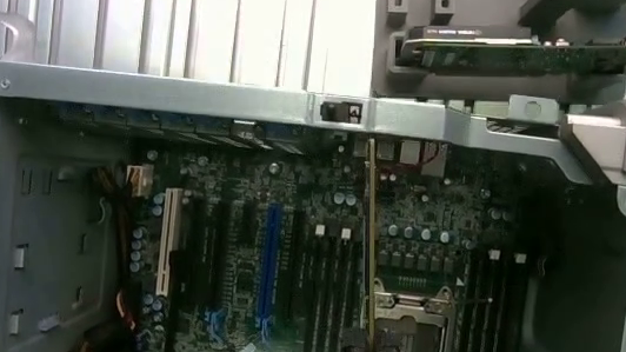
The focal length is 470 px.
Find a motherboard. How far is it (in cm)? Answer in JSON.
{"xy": [248, 258], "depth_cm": 37.9}
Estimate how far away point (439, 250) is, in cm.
37.2
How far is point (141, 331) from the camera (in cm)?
38.2
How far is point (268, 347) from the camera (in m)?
0.381
